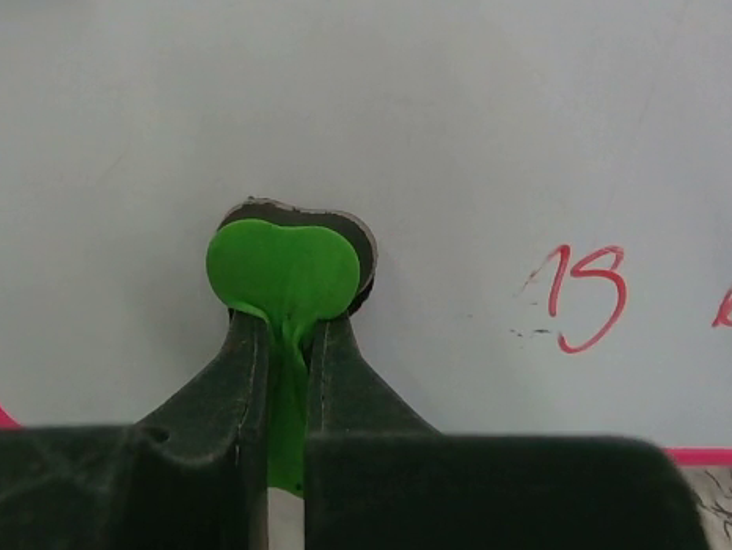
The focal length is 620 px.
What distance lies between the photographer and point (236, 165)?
5.45 inches

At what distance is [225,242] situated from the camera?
122mm

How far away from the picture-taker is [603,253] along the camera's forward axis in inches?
6.23

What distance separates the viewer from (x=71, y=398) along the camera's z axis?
0.166 metres

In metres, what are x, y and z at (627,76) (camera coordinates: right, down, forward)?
(0.058, -0.044, 0.138)

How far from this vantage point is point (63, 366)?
0.160m

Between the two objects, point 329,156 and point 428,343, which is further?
point 428,343

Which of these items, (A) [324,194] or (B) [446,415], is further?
(B) [446,415]

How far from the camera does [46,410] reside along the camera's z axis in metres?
0.168

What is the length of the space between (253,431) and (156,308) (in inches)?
3.42

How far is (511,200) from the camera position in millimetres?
149

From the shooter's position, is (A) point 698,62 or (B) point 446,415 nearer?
(A) point 698,62

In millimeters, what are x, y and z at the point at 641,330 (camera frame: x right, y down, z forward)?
(74, 15, 171)

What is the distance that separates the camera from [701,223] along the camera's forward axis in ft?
0.518

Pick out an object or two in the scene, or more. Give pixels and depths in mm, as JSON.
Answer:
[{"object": "whiteboard", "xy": [448, 95], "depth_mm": 136}]

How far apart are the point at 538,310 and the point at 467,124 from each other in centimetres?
5.4

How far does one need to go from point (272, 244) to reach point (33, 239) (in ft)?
0.210

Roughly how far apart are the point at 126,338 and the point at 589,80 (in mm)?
128
